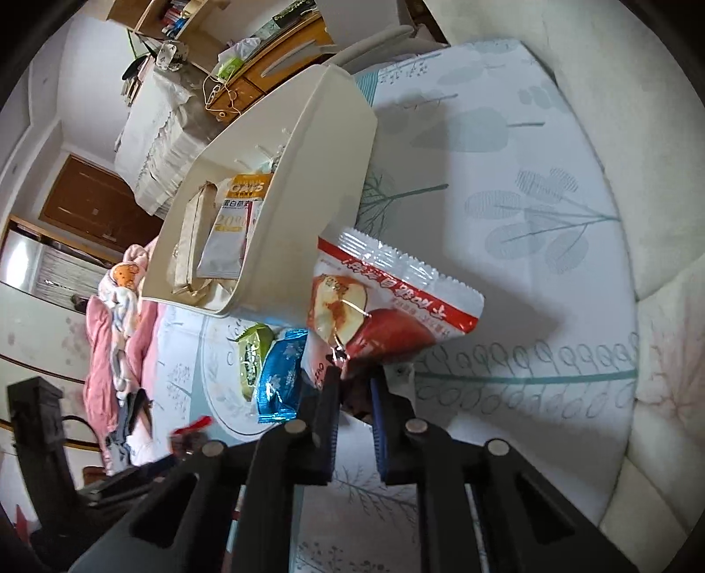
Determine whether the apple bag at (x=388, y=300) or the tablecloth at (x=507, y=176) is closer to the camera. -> apple bag
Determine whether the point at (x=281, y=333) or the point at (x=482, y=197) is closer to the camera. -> point at (x=482, y=197)
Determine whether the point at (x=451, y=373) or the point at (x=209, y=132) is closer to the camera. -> point at (x=451, y=373)
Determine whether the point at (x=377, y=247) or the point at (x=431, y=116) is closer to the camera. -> point at (x=377, y=247)
